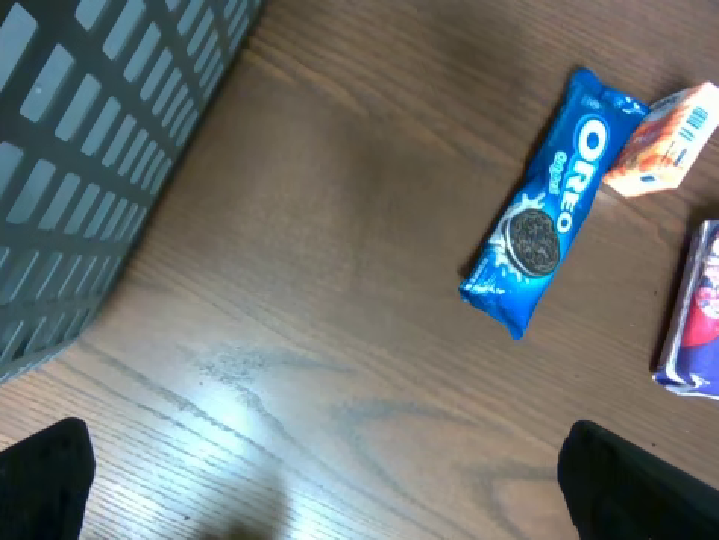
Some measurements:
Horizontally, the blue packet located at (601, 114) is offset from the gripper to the right.
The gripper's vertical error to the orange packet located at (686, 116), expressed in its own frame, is 1 inch up.
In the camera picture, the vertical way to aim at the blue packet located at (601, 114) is up.
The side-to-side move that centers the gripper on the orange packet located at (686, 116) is 9 inches right.
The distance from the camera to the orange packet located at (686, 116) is 13 inches.
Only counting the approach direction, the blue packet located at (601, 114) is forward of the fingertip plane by 12 inches.
